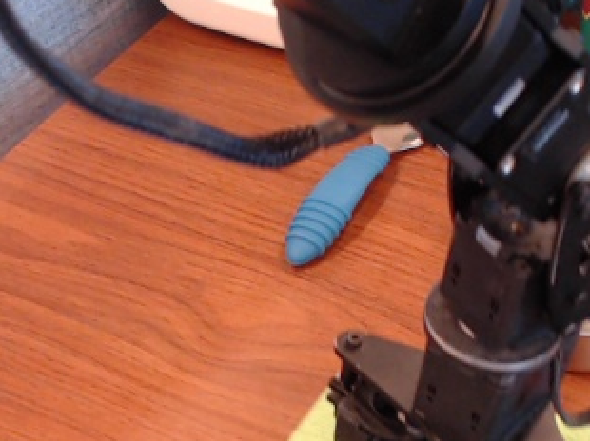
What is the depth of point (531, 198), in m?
0.258
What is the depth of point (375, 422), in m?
0.377
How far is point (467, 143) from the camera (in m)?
0.245
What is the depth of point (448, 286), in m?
0.320
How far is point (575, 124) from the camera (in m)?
0.247
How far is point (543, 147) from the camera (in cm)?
24.5
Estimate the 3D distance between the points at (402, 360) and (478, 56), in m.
0.182
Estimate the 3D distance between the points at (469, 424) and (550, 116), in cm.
12.5
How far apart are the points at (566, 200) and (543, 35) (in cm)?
4.6
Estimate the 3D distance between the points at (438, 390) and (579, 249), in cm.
7.7
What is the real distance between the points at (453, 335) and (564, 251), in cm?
5.0
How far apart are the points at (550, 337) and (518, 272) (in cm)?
3.7
